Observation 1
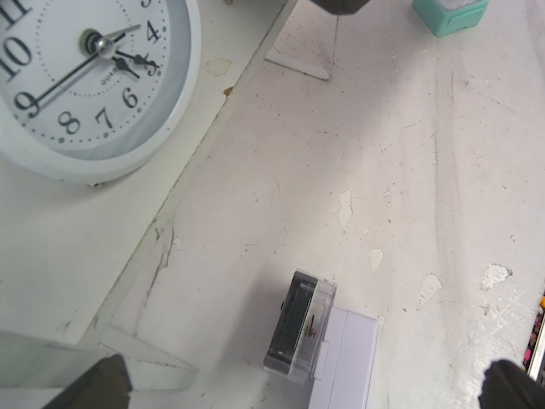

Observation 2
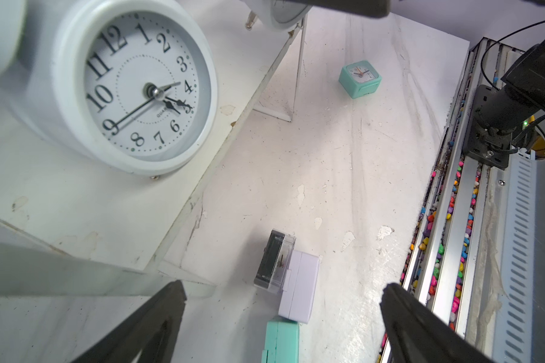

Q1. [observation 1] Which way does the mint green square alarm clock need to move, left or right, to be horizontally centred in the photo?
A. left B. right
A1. A. left

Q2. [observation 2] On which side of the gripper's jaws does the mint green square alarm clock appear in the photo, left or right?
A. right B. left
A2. A. right

